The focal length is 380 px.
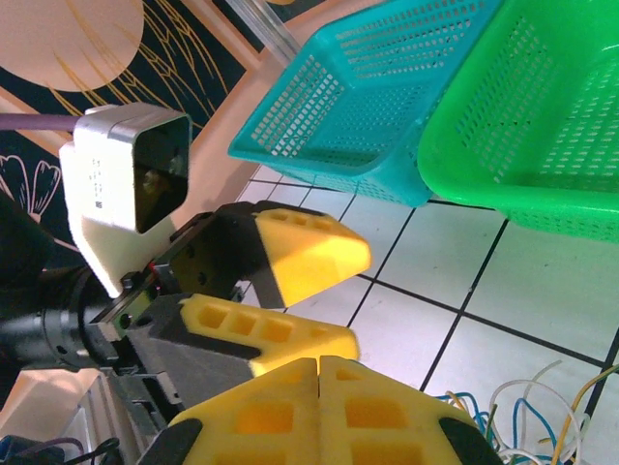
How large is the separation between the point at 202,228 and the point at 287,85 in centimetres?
47.1

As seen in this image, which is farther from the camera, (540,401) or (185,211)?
(185,211)

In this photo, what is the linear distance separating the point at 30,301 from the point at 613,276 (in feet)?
1.12

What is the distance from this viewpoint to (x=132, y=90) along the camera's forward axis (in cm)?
66.4

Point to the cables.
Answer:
[524,414]

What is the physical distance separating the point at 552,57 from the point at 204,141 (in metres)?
0.59

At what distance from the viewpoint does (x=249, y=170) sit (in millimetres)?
770

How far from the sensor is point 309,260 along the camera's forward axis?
202 mm

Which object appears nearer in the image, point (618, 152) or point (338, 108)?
point (618, 152)

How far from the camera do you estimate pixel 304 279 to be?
20.9cm

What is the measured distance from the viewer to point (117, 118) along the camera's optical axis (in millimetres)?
136

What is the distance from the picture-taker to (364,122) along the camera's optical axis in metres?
0.56

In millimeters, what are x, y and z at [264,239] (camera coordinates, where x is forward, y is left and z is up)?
(203, 24, -2)

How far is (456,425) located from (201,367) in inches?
3.40

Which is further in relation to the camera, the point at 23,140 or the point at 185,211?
the point at 185,211

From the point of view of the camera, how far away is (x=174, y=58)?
693mm

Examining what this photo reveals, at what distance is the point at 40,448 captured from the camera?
58.5 cm

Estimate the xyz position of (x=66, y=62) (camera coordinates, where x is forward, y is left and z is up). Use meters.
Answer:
(0.605, 0.389, 0.278)
